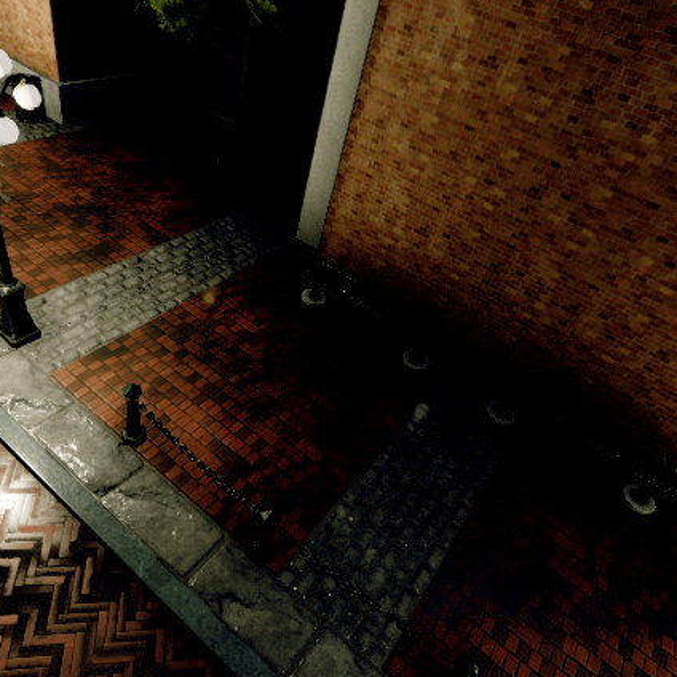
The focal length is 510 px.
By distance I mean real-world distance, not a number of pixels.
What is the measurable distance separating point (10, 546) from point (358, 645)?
3.51 meters

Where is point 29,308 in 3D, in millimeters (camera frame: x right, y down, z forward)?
(-4370, -418, 6878)

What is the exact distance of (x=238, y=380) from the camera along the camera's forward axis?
22.6 feet

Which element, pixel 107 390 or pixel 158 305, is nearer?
pixel 107 390

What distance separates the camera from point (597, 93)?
5.84 metres

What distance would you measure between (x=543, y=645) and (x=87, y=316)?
6840 millimetres

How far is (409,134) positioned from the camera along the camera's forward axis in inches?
282

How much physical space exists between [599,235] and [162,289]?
610cm

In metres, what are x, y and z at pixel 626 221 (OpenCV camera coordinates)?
(3.32, -1.36, 6.25)

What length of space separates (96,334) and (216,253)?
2.81m

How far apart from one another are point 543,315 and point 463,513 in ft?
9.72

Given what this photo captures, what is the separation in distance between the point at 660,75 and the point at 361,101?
3.62 meters

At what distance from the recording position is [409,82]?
6845mm

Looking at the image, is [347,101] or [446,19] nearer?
[446,19]

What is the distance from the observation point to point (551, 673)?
514 cm

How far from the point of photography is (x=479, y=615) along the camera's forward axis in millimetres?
5368

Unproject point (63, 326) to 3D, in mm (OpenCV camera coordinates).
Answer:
(-3833, -167, 6795)

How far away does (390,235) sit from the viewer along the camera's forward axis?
805 cm

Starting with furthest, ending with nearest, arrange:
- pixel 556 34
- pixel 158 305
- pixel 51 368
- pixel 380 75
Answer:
pixel 158 305, pixel 380 75, pixel 51 368, pixel 556 34

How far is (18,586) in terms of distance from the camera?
4.52 metres

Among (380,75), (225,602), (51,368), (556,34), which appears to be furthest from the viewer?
(380,75)

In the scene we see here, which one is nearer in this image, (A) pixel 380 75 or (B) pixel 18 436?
(B) pixel 18 436

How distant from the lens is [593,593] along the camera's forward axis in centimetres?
590
